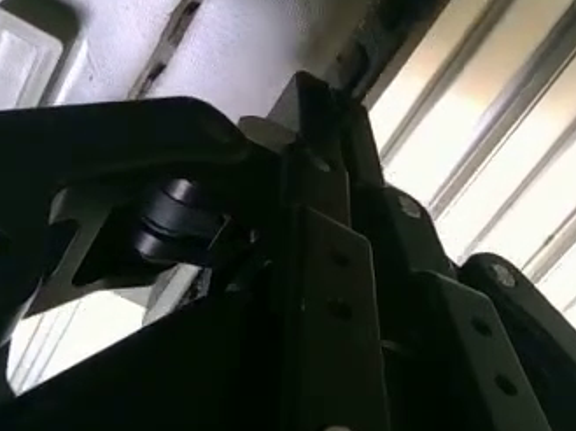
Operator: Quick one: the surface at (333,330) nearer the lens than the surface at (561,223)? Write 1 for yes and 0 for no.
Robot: 1
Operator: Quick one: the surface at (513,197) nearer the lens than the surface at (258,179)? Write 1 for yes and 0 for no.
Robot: 0
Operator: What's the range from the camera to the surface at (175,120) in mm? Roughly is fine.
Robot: 108
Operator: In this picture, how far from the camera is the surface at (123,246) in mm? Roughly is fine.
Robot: 109
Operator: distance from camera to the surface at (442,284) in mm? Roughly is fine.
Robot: 98
